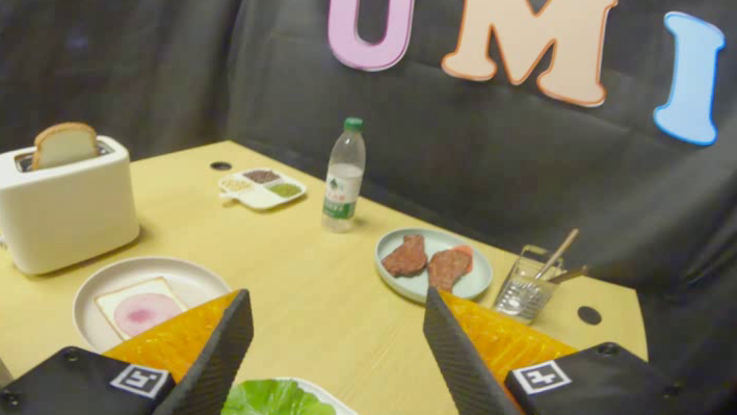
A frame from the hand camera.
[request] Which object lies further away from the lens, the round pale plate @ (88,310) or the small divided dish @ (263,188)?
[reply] the small divided dish
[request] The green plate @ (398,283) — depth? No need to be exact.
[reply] approximately 49 centimetres
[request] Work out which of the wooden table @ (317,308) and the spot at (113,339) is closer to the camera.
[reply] the spot at (113,339)
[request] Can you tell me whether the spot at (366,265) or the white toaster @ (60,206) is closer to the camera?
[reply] the white toaster @ (60,206)
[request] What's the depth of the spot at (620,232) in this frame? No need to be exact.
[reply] approximately 59 centimetres
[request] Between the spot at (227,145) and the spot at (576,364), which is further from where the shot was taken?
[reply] the spot at (227,145)
